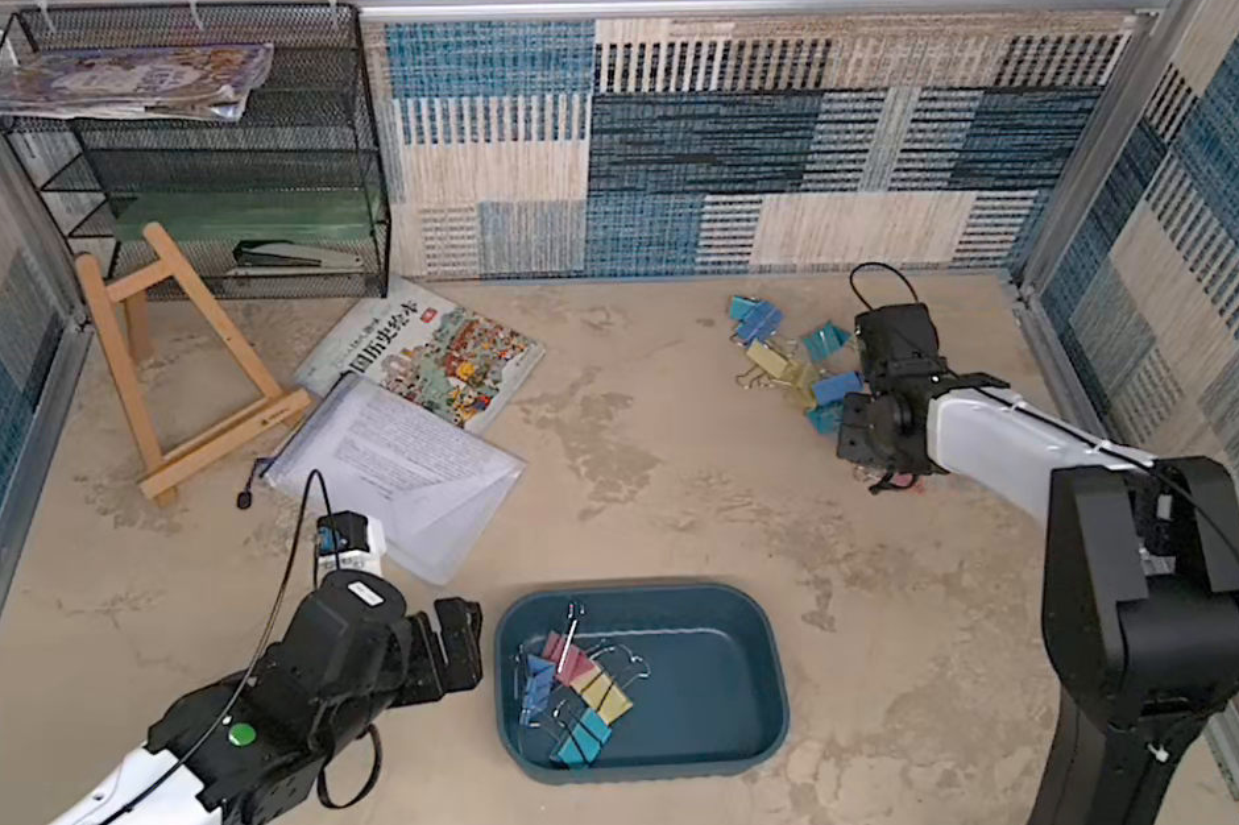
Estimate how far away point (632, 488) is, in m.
1.043
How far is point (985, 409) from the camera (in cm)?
70.0
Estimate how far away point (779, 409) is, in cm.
111.4
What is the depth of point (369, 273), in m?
1.080
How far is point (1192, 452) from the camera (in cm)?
99.0
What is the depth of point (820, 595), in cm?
96.5
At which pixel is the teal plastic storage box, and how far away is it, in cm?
(722, 713), 89.3 cm
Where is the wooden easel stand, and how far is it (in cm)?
(280, 407), 105.0 cm
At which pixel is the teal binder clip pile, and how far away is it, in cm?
(828, 338), 110.6 cm
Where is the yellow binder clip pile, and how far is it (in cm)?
(767, 367), 113.3 cm
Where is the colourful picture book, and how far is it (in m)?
(463, 363), 1.139 m
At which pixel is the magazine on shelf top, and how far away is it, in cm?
(216, 81), 88.3 cm
